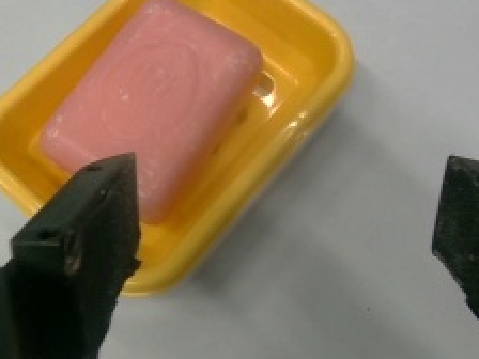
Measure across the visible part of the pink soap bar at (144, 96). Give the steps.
Real span ~ 5.3 cm
Opposite edges: (96, 62), (212, 145)
Span in pixels = sqrt((212 - 96)**2 + (145 - 62)**2) = 143 px
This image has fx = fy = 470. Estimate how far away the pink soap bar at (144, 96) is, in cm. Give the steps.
Distance from the camera = focal length * real span / span in pixels = 470 * 5.3 / 143 = 17.4 cm
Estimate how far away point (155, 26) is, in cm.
17.3
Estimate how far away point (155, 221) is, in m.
0.159
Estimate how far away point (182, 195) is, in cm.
16.4
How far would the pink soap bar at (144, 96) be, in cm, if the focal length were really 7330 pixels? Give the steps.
Distance from the camera = focal length * real span / span in pixels = 7330 * 5.3 / 143 = 271.7 cm
